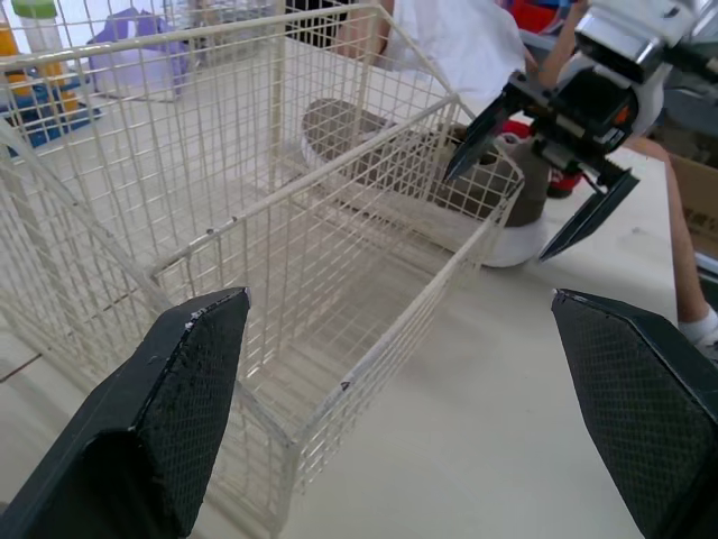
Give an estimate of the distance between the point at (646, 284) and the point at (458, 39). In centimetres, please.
About 73.9 centimetres, straight-line.
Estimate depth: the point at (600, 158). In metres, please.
It's 0.255 metres away.
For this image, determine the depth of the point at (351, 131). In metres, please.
Its depth is about 0.396 metres.
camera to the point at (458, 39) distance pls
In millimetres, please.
948 millimetres, roughly.
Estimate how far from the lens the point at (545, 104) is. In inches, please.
The point at (545, 104) sits about 9.8 inches away.
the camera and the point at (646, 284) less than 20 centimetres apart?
no
